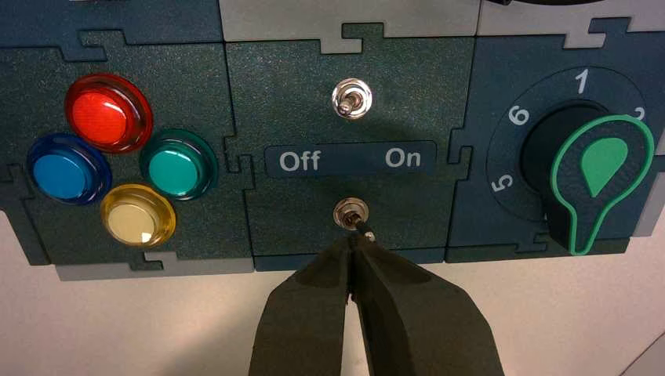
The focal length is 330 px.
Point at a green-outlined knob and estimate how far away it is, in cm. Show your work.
Pixel: (587, 150)
Endpoints: (545, 212), (617, 114)
Apparent span = √((617 - 545)² + (212 - 114)²) = 122 px
Real span ≈ 5.1 cm
Depth = focal length × real span / apparent span = 330 × 5.1 / 122 = 13.8 cm
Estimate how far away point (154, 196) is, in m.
0.15
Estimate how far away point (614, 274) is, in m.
0.30
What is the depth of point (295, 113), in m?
0.14
